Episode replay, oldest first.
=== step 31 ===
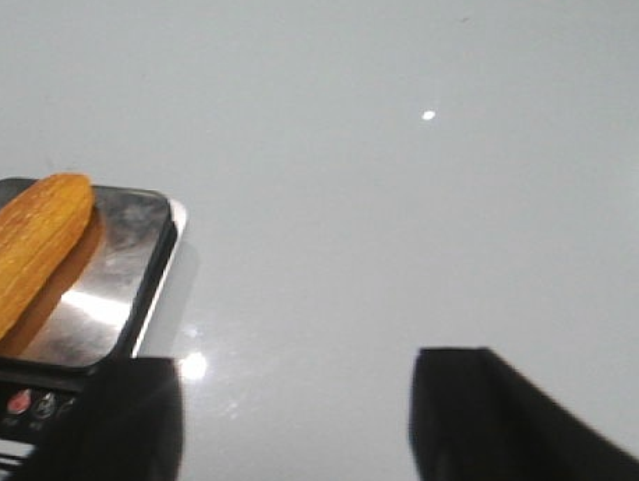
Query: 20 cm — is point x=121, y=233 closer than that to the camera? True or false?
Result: False.
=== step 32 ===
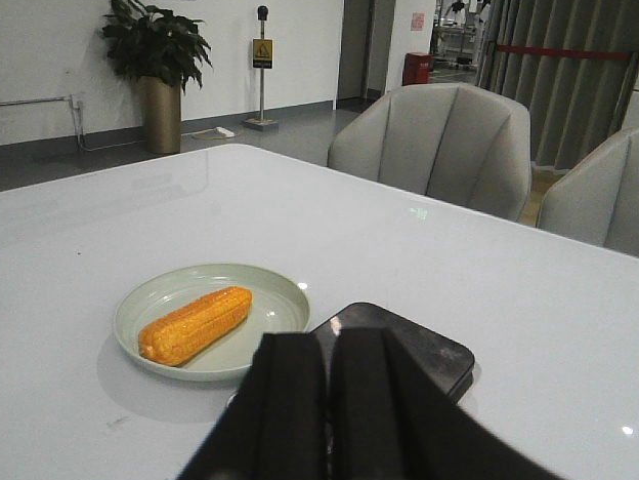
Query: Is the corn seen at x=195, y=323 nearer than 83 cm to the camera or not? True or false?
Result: True.
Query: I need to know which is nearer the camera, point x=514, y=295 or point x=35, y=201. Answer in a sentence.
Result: Point x=514, y=295 sits closer.
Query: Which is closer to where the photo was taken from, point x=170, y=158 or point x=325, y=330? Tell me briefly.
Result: Should be point x=325, y=330.
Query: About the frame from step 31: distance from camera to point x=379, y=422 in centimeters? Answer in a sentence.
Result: I'd estimate 38.9 cm.
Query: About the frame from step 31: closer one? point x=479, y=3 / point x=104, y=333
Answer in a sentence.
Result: The closer one is point x=104, y=333.
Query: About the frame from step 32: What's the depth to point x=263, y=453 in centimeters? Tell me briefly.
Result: About 7.3 cm.
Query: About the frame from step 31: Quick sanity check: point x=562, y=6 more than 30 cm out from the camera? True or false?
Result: True.
